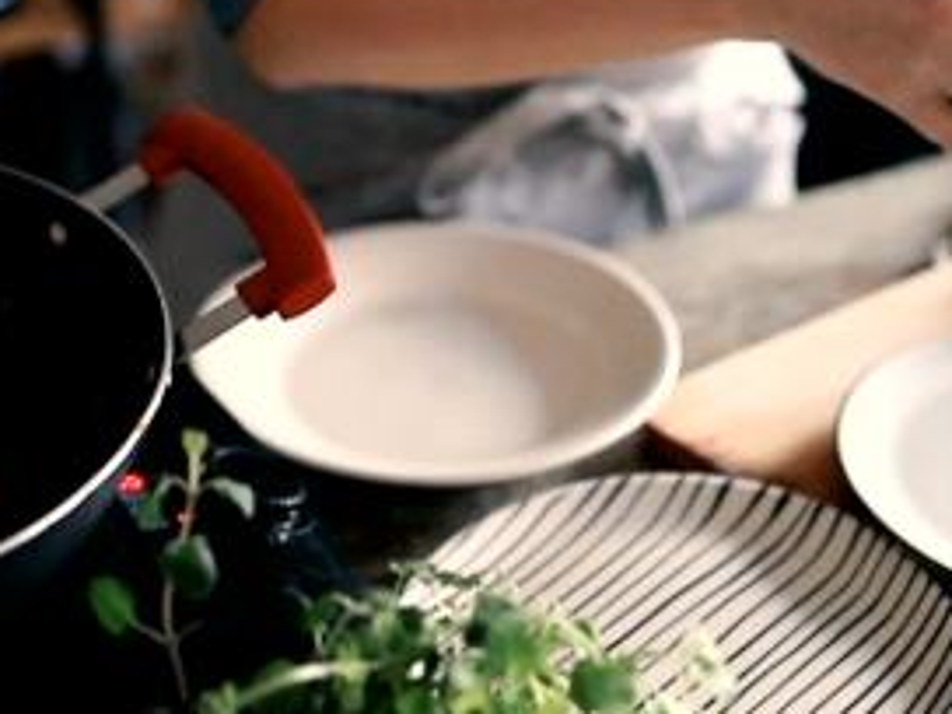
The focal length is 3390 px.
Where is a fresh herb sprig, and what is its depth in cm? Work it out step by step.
Position in the image: (173, 558)
Edge pixels: (176, 694), (204, 432)
Span in the image = √((204 - 176)² + (694 - 432)²) = 263 px
Actual span ≈ 7.9 cm
Depth = focal length × actual span / span in the image = 3390 × 7.9 / 263 = 101.8 cm
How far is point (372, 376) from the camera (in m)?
1.389
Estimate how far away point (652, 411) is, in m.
1.322
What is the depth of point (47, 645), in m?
1.120
